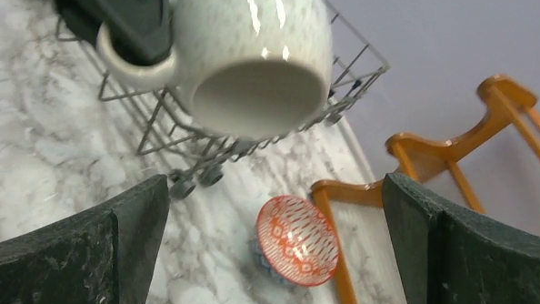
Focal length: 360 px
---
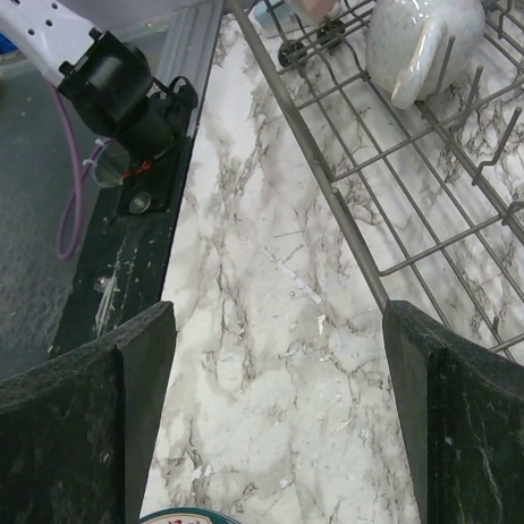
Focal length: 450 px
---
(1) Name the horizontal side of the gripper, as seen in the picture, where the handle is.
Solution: right
